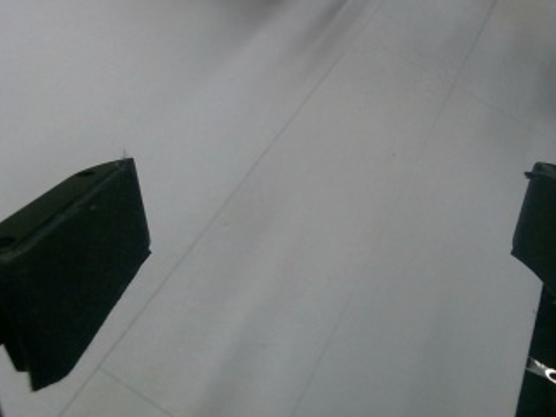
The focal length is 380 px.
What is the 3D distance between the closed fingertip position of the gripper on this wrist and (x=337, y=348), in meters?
0.125

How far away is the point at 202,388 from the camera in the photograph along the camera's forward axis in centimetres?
18.6

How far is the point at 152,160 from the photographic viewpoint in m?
0.240

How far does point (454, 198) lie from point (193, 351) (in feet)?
0.637

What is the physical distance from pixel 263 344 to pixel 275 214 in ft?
0.250

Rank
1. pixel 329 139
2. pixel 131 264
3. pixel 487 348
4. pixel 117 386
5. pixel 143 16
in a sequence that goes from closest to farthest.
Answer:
1. pixel 131 264
2. pixel 117 386
3. pixel 487 348
4. pixel 329 139
5. pixel 143 16

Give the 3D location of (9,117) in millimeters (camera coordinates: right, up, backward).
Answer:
(-164, 56, -242)

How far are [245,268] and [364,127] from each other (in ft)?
0.449

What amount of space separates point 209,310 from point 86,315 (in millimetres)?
135

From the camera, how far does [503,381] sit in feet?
0.668

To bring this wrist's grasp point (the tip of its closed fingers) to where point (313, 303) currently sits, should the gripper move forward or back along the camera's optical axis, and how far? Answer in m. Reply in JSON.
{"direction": "forward", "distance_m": 0.104}

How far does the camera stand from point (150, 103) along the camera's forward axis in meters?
0.260

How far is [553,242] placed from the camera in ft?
0.240

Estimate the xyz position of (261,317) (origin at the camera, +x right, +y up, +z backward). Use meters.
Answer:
(-0.008, -0.059, -0.205)

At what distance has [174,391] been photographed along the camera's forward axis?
0.184 meters

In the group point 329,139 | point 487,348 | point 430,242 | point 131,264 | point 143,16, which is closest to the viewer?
point 131,264

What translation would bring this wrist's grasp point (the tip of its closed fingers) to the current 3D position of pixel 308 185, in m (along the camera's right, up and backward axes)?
(0.007, 0.011, -0.138)

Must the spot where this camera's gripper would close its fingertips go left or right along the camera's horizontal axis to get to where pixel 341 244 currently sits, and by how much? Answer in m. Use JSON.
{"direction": "right", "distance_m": 0.026}

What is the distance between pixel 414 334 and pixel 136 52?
10.48 inches

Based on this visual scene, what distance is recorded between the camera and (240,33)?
0.300 meters

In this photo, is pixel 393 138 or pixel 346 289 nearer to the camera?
pixel 346 289

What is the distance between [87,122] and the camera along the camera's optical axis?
0.812 feet

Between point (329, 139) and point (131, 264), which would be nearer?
point (131, 264)

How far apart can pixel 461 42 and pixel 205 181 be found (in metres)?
0.271

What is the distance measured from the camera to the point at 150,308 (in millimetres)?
201

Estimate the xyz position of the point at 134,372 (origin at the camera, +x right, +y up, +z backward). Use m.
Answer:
(-0.069, -0.079, -0.187)

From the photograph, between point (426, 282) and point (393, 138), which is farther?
point (393, 138)
